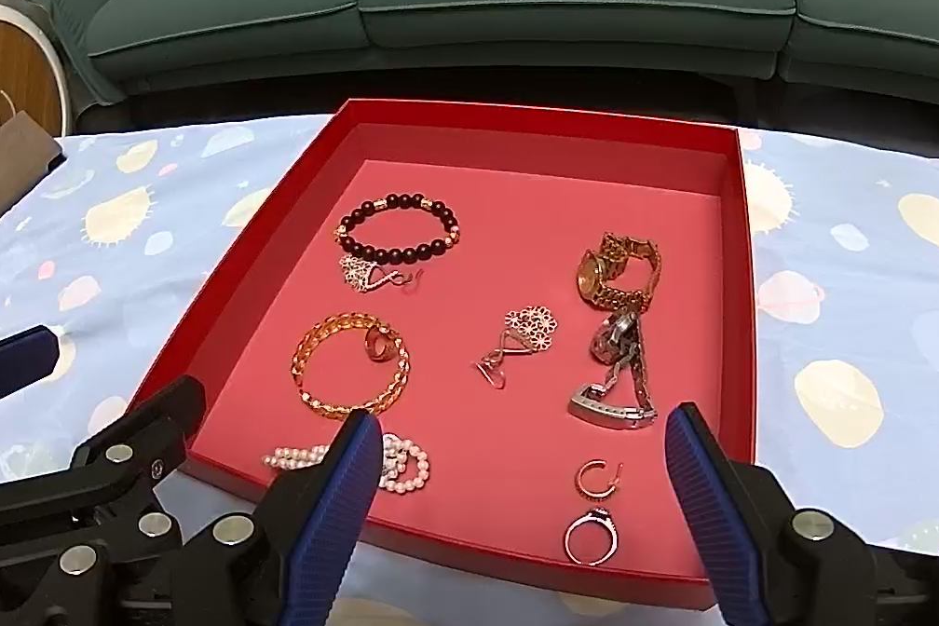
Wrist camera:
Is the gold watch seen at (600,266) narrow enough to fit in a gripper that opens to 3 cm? no
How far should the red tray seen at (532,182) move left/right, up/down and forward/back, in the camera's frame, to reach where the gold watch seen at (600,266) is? right by 3.2 cm, down by 5.2 cm and back by 7.4 cm
